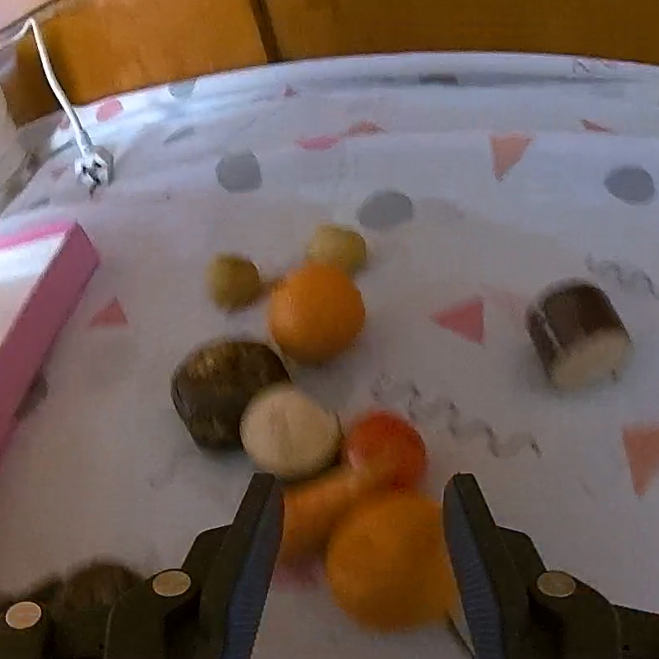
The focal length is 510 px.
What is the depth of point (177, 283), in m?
0.25
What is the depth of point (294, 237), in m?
0.26
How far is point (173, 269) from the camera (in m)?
0.26
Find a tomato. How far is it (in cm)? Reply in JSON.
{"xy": [383, 444], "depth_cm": 15.7}
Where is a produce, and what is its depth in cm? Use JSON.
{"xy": [214, 384], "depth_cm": 18.0}
